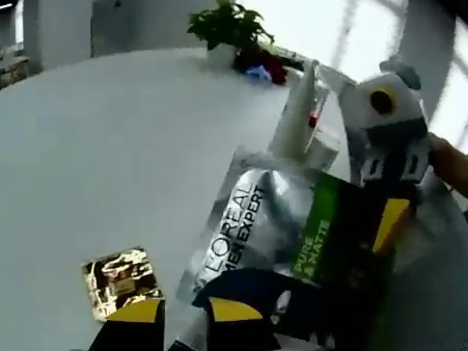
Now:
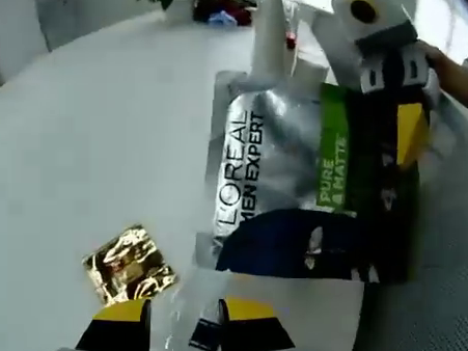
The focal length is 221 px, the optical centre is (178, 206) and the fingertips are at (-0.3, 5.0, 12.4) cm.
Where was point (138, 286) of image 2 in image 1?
[128, 299]
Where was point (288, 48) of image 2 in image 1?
[309, 125]
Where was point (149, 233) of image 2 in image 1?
[148, 257]
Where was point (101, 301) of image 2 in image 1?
[91, 304]
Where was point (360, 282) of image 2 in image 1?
[317, 345]
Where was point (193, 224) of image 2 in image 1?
[184, 262]
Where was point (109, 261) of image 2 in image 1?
[107, 271]
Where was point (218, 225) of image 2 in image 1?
[204, 269]
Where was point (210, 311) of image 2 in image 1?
[184, 337]
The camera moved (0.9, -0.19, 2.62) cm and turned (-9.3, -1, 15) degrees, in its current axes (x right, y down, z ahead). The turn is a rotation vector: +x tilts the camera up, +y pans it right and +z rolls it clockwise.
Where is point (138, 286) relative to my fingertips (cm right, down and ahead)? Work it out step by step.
In image 1: (128, 299)
Lens distortion: too large to triangulate
Estimated depth ≈ 16.3 cm
Right of the camera ≈ -3.1 cm
Down from the camera ≈ 6.2 cm
From the fingertips = (right, down, depth) - fingertips = (-3.1, 6.2, 16.3) - (-0.3, 5.0, 12.4) = (-2.8, 1.2, 3.9) cm
Is that point where the fingertips would close? no
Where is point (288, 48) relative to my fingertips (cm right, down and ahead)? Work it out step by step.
In image 1: (309, 125)
Lens distortion: too large to triangulate
Estimated depth ≈ 13.7 cm
Right of the camera ≈ 9.6 cm
Down from the camera ≈ -13.8 cm
From the fingertips = (right, down, depth) - fingertips = (9.6, -13.8, 13.7) - (-0.3, 5.0, 12.4) = (9.9, -18.8, 1.3) cm
Is that point where the fingertips would close? no
